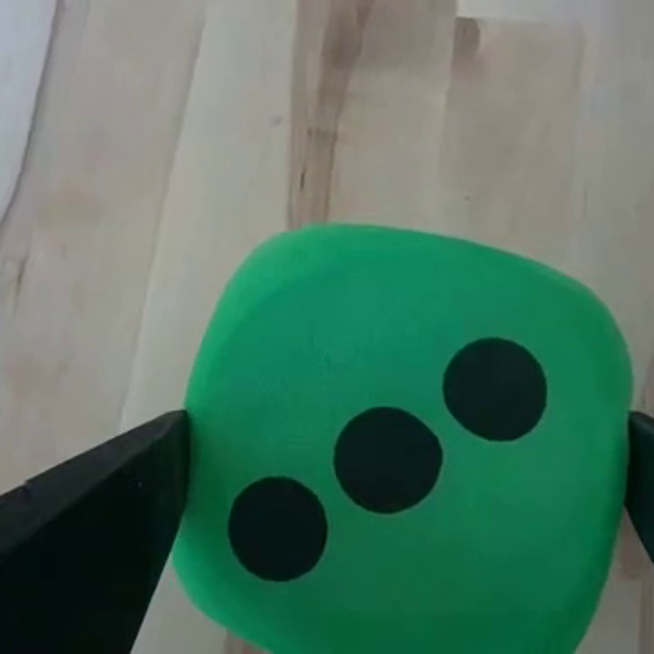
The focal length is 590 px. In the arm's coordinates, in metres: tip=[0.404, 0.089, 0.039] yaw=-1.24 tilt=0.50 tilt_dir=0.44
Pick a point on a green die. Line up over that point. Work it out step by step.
Green die: pixel (409, 393)
Where the gripper would land: (406, 434)
Error right in the picture ≈ 0.001 m
Error up in the picture ≈ 0.008 m
Picture right, in the arm's axes = (cos(yaw), sin(yaw)) = (cos(-1.24), sin(-1.24)) = (0.325, -0.946)
Picture up, in the arm's axes = (-sin(yaw), cos(yaw)) = (0.946, 0.325)
Move = error right × picture right + error up × picture up = 0.001 × (0.325, -0.946) + 0.008 × (0.946, 0.325) = (0.008, 0.002) m
Goal = tip + move = (0.404, 0.089) + (0.008, 0.002) = (0.412, 0.091) m
Distance to move = √(0.008² + 0.002²) = 0.008 m
Lined up before moving (within 0.02 m)? 0.008 < 0.02, so yes
